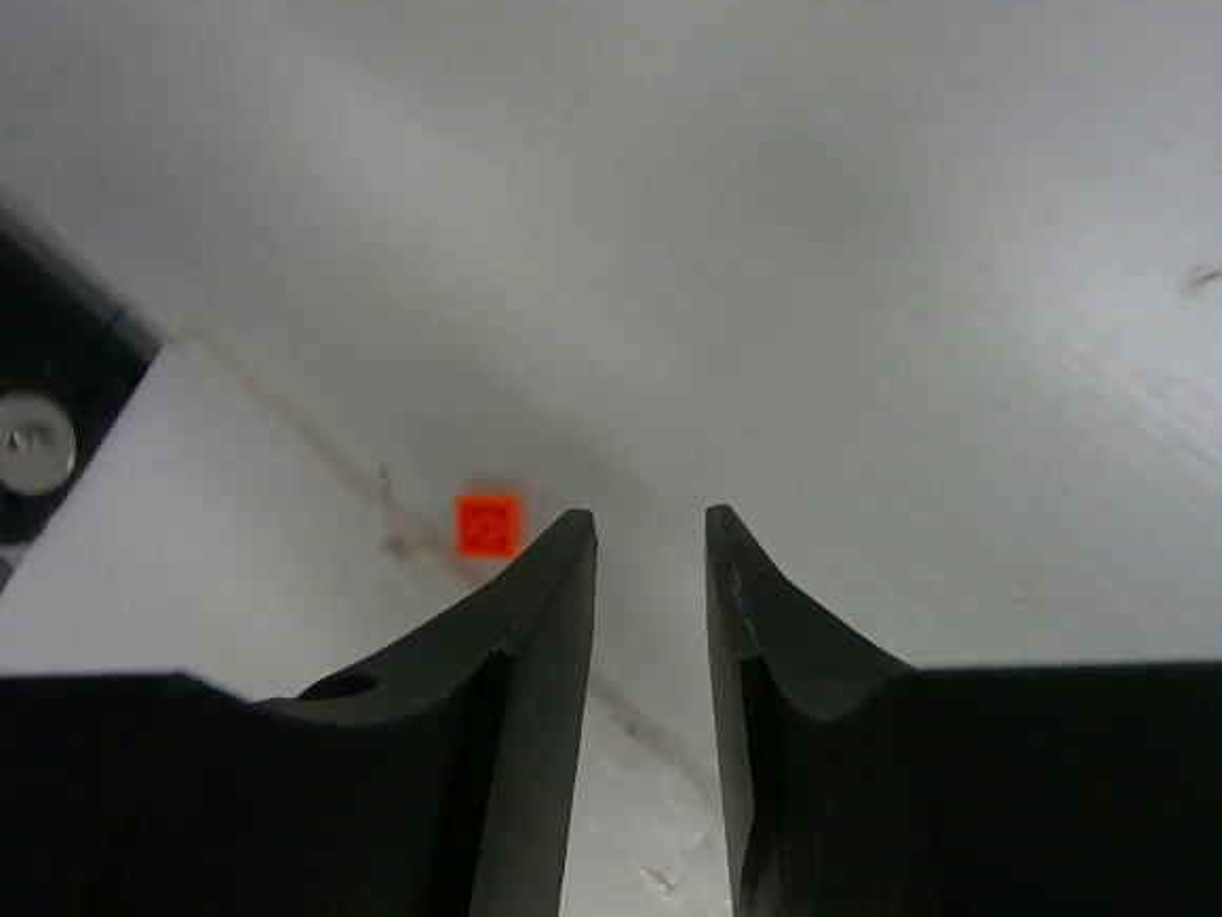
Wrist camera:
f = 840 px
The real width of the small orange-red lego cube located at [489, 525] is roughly 0.7 in.
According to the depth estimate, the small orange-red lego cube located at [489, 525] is 8.8 in from the camera.
